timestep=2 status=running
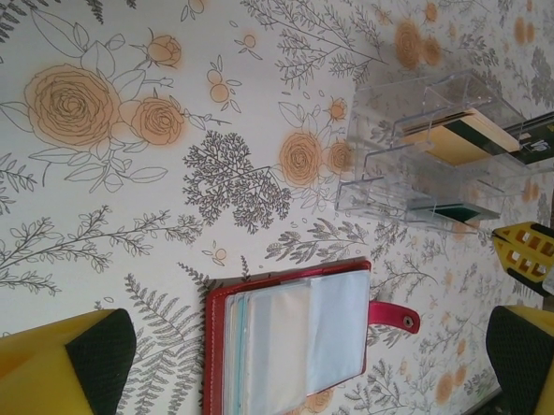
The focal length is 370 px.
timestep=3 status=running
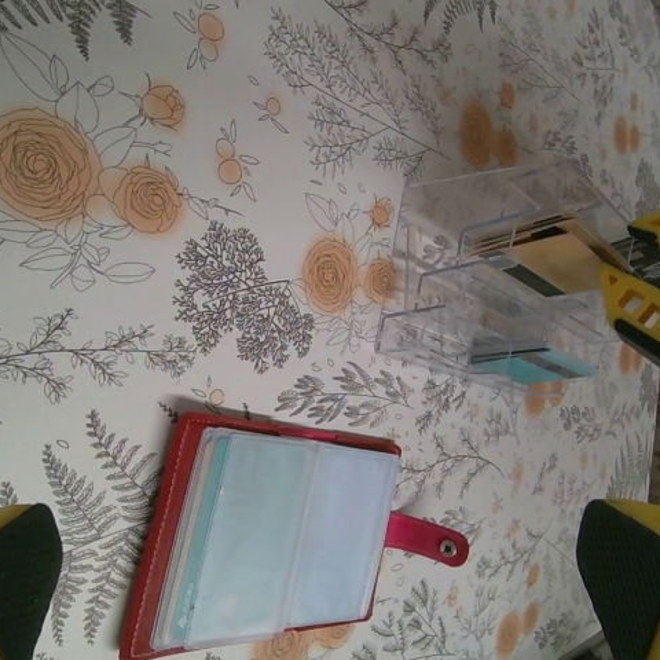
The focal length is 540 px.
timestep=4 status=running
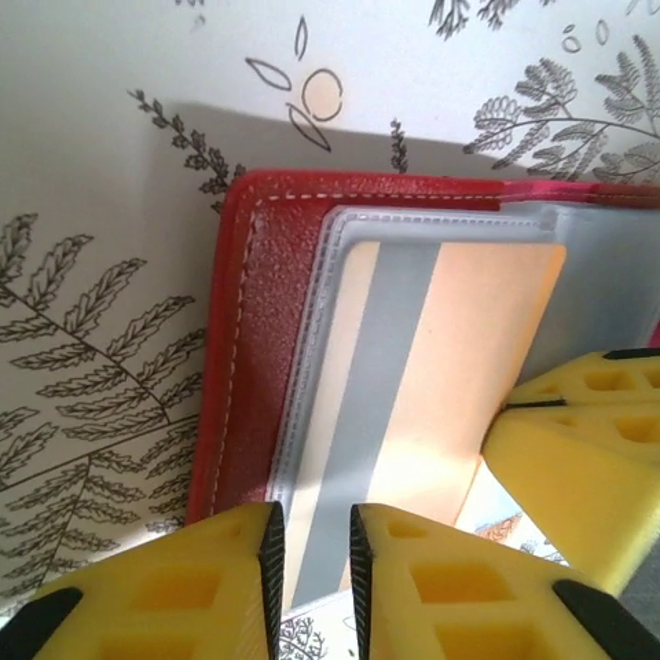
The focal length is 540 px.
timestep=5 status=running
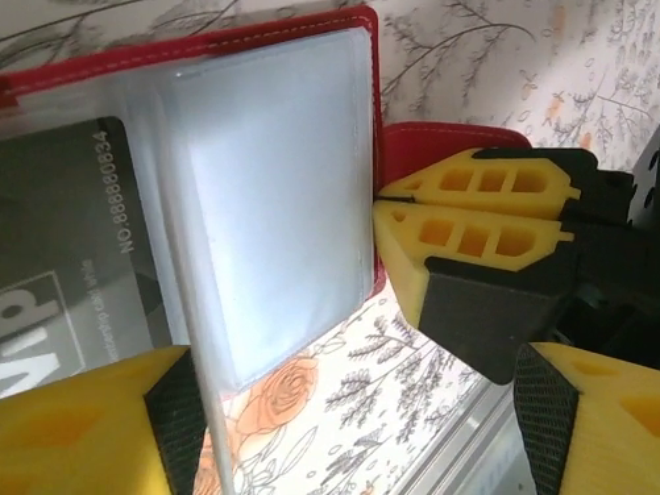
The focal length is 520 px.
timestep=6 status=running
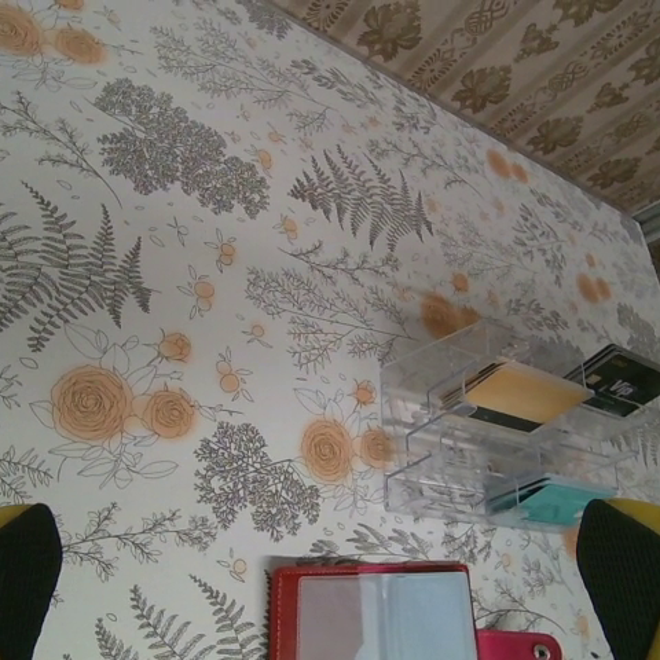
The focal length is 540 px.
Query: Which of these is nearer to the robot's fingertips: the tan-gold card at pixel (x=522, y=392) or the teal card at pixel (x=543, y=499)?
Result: The tan-gold card is the nearer one.
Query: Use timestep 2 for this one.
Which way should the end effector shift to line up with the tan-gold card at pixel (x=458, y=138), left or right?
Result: That's right.
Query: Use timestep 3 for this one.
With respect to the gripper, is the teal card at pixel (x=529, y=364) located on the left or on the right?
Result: From what I can see, right.
